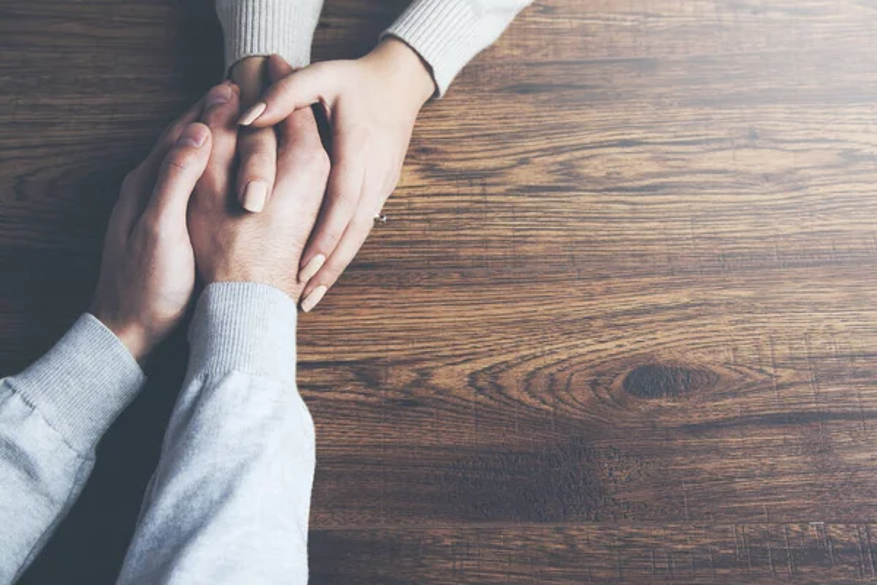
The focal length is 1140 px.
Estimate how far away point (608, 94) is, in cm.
87.0
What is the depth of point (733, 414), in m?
0.782
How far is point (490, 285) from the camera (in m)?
0.816
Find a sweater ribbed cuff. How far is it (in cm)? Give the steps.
Location: (82, 383)
Edge pixels: (51, 426), (114, 335)
Size in pixels = √((114 - 51)² + (426 - 335)²) = 111 px
True size ≈ 7.3 cm
Depth = focal length × true size / size in pixels = 1140 × 7.3 / 111 = 75.0 cm
